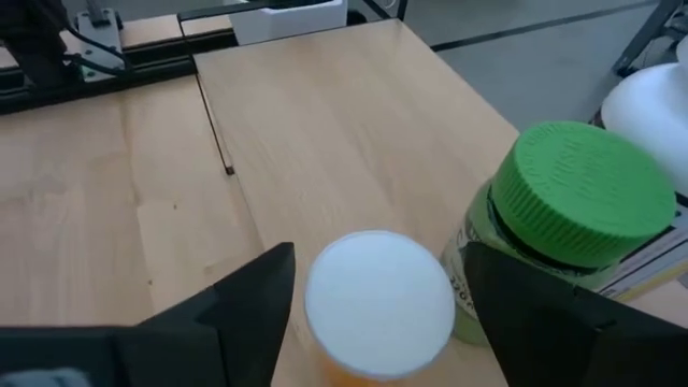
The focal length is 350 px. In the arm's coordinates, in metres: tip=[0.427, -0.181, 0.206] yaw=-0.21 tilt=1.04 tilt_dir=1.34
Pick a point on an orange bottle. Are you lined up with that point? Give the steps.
Orange bottle: pixel (375, 306)
Where the gripper would land if lowered straight down: (378, 258)
Offset right in the picture ≈ -0.002 m
Offset up in the picture ≈ -0.016 m
Picture right, in the arm's axes = (cos(yaw), sin(yaw)) = (cos(-0.21), sin(-0.21)) = (0.978, -0.208)
Picture up, in the arm's axes = (-sin(yaw), cos(yaw)) = (0.208, 0.978)
Move = offset right × picture right + offset up × picture up = -0.002 × (0.978, -0.208) + (-0.016) × (0.208, 0.978) = (-0.005, -0.015) m
Target = tip + move = (0.427, -0.181) + (-0.005, -0.015) = (0.422, -0.196) m
Distance to move = √((-0.005)² + (-0.015)²) = 0.016 m
Lined up (within 0.02 m)? 0.016 < 0.02, so yes
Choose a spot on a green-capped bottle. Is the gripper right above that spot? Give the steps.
Green-capped bottle: pixel (570, 215)
Where the gripper would land if lowered straight down: (378, 258)
Offset right in the picture ≈ 0.046 m
Offset up in the picture ≈ -0.001 m
Picture right, in the arm's axes = (cos(yaw), sin(yaw)) = (cos(-0.21), sin(-0.21)) = (0.978, -0.208)
Picture up, in the arm's axes = (-sin(yaw), cos(yaw)) = (0.208, 0.978)
Move = offset right × picture right + offset up × picture up = 0.046 × (0.978, -0.208) + (-0.001) × (0.208, 0.978) = (0.045, -0.011) m
Target = tip + move = (0.427, -0.181) + (0.045, -0.011) = (0.472, -0.192) m
Distance to move = √(0.045² + (-0.011)²) = 0.046 m
Lined up (within 0.02 m)? 0.046 ≥ 0.02, so no
